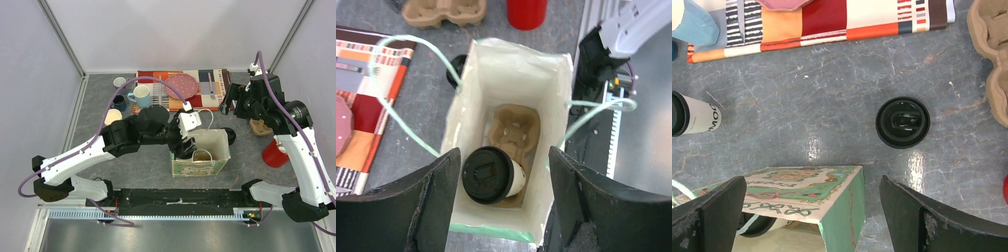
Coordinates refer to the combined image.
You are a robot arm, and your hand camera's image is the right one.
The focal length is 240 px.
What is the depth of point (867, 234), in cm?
46.7
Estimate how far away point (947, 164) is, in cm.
41.8
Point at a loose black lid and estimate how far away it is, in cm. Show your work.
Location: (903, 122)
Endpoints: (875, 122), (929, 122)
Span in the image = 929 - 875 = 54 px
Real span ≈ 8.7 cm
Distance = focal length · real span / span in the image = 240 · 8.7 / 54 = 38.7 cm
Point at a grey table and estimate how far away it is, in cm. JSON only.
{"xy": [804, 104], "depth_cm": 49.6}
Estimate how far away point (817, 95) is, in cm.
48.6
